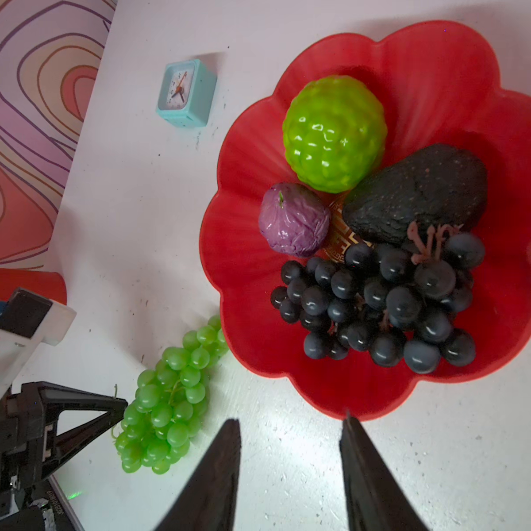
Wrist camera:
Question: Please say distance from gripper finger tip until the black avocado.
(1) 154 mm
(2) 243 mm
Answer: (1)

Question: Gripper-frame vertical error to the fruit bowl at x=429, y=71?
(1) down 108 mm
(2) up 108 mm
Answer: (2)

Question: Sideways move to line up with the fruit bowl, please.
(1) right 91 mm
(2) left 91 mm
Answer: (1)

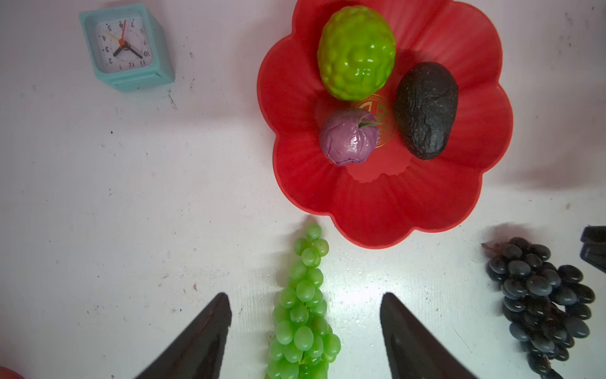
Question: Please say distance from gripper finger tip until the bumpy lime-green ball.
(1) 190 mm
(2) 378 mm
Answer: (1)

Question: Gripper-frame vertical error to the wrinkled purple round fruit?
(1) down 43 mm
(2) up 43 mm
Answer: (2)

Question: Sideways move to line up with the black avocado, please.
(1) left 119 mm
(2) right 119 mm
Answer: (2)

